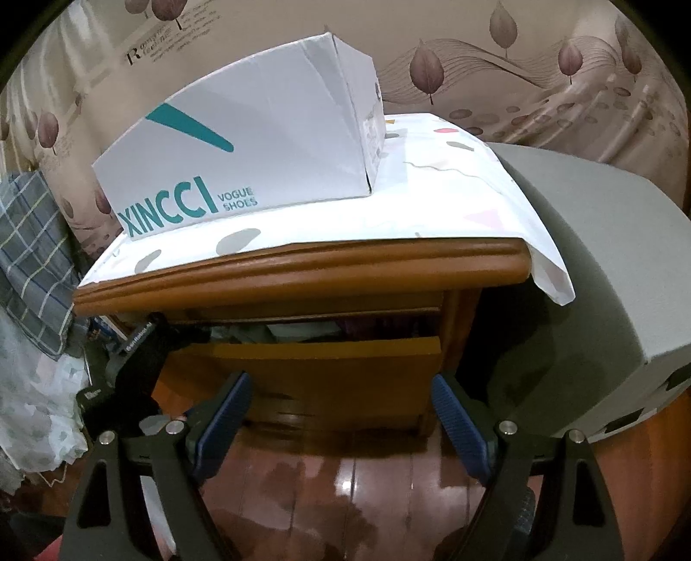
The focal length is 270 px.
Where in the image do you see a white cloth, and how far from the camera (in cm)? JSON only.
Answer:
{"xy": [432, 194], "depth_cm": 15.4}

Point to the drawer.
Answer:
[328,345]

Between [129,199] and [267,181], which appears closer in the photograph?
[267,181]

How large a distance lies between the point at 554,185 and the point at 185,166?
36.5 centimetres

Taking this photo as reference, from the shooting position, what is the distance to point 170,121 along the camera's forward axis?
12.8 centimetres

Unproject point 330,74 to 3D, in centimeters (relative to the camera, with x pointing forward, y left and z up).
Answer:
(11.0, 0.6, 12.6)

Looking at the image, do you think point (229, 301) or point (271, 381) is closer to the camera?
point (229, 301)

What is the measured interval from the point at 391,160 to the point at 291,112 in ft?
0.374

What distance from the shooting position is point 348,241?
5.31 inches

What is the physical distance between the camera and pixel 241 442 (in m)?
0.532

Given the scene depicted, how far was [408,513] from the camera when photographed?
36.9cm

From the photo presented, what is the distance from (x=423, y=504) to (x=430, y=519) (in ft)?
0.120

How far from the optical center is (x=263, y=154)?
0.150 m

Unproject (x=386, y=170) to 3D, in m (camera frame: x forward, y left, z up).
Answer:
(0.197, -0.037, 0.104)

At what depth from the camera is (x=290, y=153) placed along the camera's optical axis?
149 millimetres

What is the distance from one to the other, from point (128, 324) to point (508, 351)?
0.525 m

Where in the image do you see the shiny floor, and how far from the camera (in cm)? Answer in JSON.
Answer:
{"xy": [346, 475], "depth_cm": 44.8}

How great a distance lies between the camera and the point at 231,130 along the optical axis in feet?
0.449

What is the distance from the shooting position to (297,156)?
0.491 feet

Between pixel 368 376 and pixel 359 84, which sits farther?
pixel 368 376

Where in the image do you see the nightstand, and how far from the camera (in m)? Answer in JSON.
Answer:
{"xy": [302, 268], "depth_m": 0.143}

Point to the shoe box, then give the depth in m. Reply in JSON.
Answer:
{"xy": [242, 151], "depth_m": 0.149}
